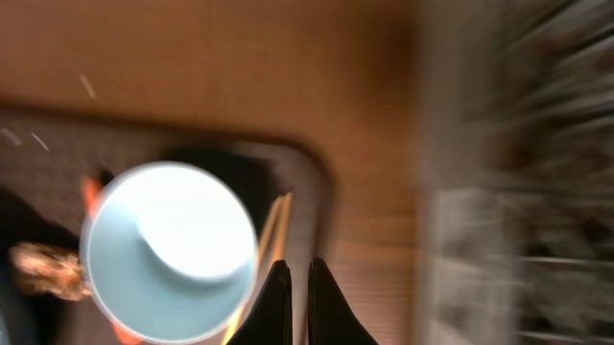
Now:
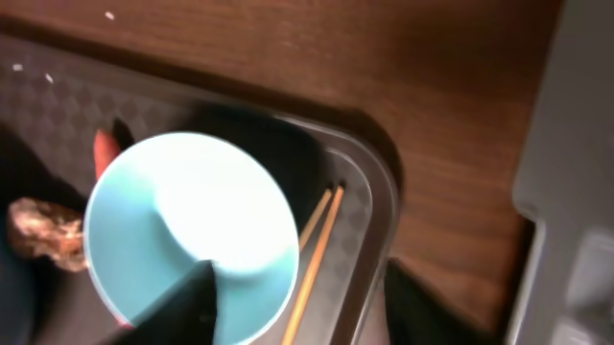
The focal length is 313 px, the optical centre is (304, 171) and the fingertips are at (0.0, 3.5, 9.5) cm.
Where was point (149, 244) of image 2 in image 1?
[139, 265]
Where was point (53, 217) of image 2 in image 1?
[52, 256]
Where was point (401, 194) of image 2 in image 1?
[337, 191]
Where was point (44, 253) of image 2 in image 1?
[46, 289]
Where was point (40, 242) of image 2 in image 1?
[42, 280]
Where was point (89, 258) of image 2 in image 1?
[91, 280]
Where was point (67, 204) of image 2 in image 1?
[64, 244]
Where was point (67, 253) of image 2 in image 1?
[68, 286]
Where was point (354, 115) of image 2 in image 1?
[293, 137]
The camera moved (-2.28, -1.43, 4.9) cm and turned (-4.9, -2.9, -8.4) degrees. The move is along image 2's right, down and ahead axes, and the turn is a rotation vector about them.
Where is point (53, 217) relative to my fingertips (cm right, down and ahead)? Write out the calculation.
Same point in image 1: (52, 256)
Lens distortion: small
Corrected for the turn = (52, 256) rotated by (4.9, 2.9, 8.4) degrees = (73, 191)
Shift in y = 191 − 217 = -26 px
Pixels from centre = 191 − 171 = 20 px
Depth = (focal length × move down − pixels from centre × move ahead) ÷ shift = (313 × (-1.43) − 20 × 4.9) ÷ (-26) = (-447.59 − 98) ÷ (-26) = -545.59 ÷ (-26) = 21.0 cm
Right of the camera ≈ -17.1 cm
Down from the camera ≈ 3.1 cm
Offset = (right, down, depth) − fingertips = (-17.1, 3.1, 21.0) − (0.0, 3.5, 9.5) = (-17.1, -0.4, 11.5) cm
Would closing now pinch that exact spot? no
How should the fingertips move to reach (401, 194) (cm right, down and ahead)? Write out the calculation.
Same point in image 1: (337, 191)
Lens distortion: small
Corrected for the turn = (337, 191) rotated by (4.9, 2.9, 8.4) degrees = (352, 170)
Shift in x = 352 − 401 = -49 px
Pixels from centre = 352 − 304 = 48 px
Depth = (focal length × move right − pixels from centre × move ahead) ÷ shift = (313 × (-2.28) − 48 × 4.9) ÷ (-49) = (-713.64 − 235.2) ÷ (-49) = -948.84 ÷ (-49) = 19.4 cm
Right of the camera = (x − centre x) × depth ÷ focal length = (401 − 304) × 19.4 ÷ 313 = 6.0 cm
Down from the camera = (y − centre y) × depth ÷ focal length = (194 − 171) × 19.4 ÷ 313 = 1.4 cm
Offset = (right, down, depth) − fingertips = (6.0, 1.4, 19.4) − (0.0, 3.5, 9.5) = (6.0, -2.1, 9.9) cm
Would closing now pinch that exact spot? no
